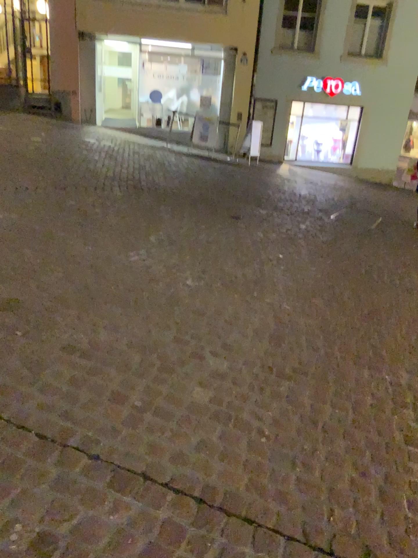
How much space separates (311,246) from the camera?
4.94 meters

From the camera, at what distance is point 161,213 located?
489 centimetres

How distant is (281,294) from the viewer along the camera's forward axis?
11.6ft

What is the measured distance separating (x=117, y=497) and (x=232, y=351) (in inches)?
47.0

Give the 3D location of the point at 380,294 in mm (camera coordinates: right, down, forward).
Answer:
(1473, 182, 3926)

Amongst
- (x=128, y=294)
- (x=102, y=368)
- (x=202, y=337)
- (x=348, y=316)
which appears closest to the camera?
(x=102, y=368)

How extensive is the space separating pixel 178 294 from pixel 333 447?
1.57m

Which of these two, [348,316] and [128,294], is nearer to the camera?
[128,294]

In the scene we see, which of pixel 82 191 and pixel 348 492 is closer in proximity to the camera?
pixel 348 492

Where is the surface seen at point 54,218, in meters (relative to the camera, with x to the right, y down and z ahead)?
(-1.39, -0.50, 4.17)

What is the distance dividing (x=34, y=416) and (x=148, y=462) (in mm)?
511

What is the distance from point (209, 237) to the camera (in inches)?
181

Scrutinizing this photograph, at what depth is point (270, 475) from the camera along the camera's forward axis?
175 cm

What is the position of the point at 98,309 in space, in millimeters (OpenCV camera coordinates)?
(-677, 225, 2830)

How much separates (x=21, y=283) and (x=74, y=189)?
2123 mm

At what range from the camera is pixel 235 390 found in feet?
7.41

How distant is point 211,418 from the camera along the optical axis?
2.02 meters

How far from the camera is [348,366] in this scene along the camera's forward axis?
8.77 ft

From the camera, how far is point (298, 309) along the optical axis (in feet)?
10.9

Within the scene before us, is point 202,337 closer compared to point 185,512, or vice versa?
point 185,512

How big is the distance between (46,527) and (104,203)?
374 cm

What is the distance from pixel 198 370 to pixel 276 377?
16.5 inches

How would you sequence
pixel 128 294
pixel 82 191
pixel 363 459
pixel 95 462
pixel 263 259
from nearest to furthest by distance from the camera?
1. pixel 95 462
2. pixel 363 459
3. pixel 128 294
4. pixel 263 259
5. pixel 82 191
